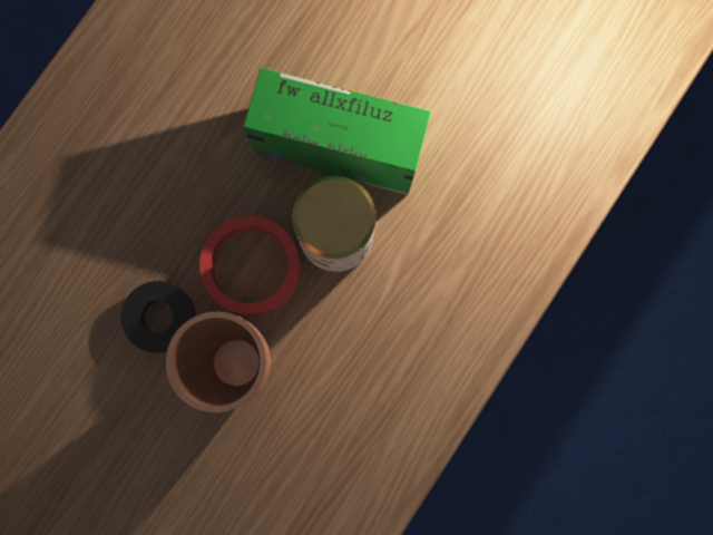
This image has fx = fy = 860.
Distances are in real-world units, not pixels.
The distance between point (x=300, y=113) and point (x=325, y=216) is 10 cm.
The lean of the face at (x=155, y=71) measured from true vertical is 90 degrees.
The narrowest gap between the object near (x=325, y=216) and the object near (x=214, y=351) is 8 cm.
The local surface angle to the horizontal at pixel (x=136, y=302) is 1 degree.
